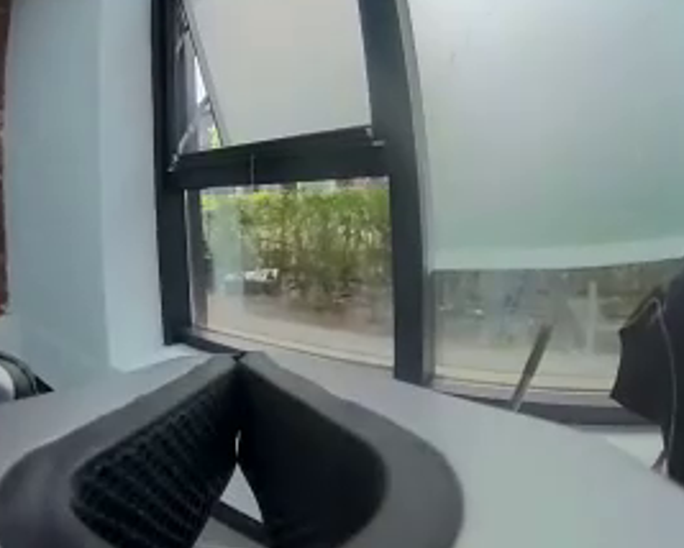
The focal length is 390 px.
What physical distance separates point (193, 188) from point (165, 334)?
602 mm

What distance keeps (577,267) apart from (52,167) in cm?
183.3

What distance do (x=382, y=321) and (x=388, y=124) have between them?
57.0cm

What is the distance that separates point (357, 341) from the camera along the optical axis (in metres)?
1.249

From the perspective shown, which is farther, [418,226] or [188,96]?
[188,96]

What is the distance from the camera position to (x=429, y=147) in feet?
3.303

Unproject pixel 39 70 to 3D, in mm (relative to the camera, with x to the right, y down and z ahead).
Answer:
(-1370, -871, 1244)

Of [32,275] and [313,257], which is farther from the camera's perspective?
[32,275]

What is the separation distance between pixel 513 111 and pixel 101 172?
4.196 feet

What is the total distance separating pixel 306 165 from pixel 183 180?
0.541 meters

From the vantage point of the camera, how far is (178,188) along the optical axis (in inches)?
53.24

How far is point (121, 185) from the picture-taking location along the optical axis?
3.948 feet

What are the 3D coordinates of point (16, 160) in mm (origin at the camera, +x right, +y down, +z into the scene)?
(-1625, -488, 1455)

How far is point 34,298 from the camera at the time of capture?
1523mm

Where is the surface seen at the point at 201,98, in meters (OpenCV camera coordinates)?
(-0.540, -0.675, 1.330)

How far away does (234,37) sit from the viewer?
1200 millimetres

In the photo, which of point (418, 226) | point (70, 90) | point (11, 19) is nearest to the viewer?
point (418, 226)

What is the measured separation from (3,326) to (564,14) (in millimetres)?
2774

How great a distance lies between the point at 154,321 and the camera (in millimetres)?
1417

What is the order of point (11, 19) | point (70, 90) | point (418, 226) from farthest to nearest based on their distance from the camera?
point (11, 19)
point (70, 90)
point (418, 226)

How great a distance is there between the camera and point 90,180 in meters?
1.136

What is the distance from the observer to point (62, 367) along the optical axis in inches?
57.73
